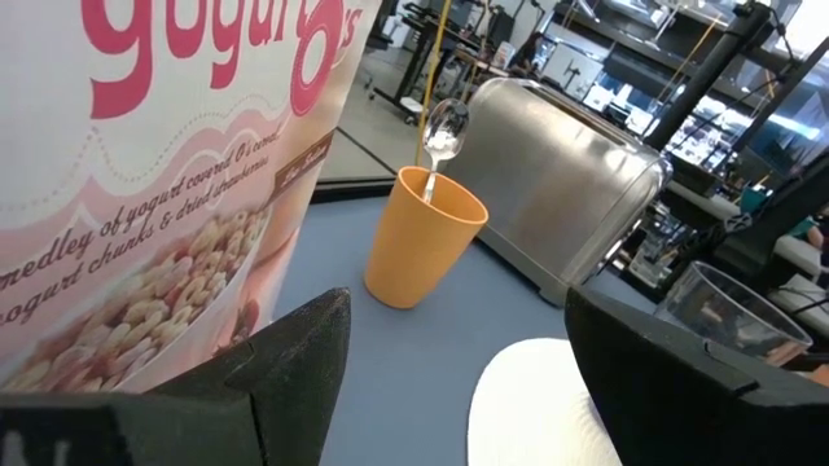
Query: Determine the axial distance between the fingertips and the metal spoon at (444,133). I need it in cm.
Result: 27.0 cm more.
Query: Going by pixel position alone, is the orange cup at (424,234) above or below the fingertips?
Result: In the photo, the orange cup at (424,234) is above the fingertips.
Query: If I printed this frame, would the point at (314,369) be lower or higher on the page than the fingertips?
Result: The point at (314,369) is lower in the frame.
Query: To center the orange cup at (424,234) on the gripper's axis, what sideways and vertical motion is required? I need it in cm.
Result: Shift 0.6 cm left and 5.3 cm down.
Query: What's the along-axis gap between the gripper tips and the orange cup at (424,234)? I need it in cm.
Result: 20.7 cm or so.
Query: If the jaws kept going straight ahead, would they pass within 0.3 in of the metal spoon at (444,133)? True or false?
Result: False.
